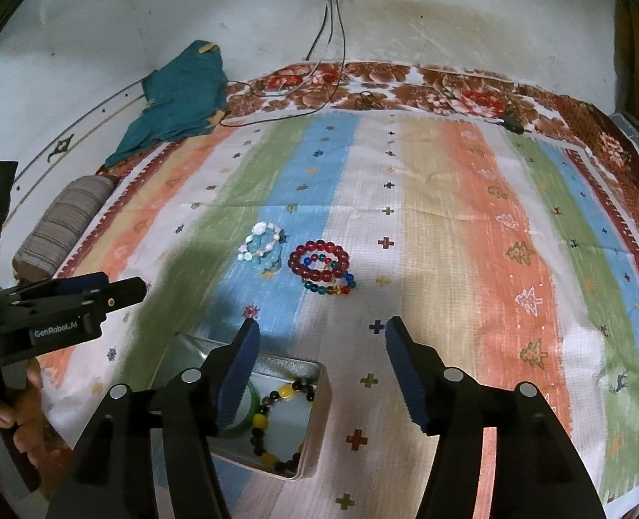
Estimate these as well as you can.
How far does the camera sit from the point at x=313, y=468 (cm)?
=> 16.5
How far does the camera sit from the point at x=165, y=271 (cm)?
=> 35.2
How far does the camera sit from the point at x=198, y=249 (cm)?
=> 37.2
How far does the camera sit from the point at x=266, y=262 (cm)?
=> 34.2
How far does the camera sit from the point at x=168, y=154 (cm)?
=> 65.6
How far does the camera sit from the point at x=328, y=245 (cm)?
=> 34.2
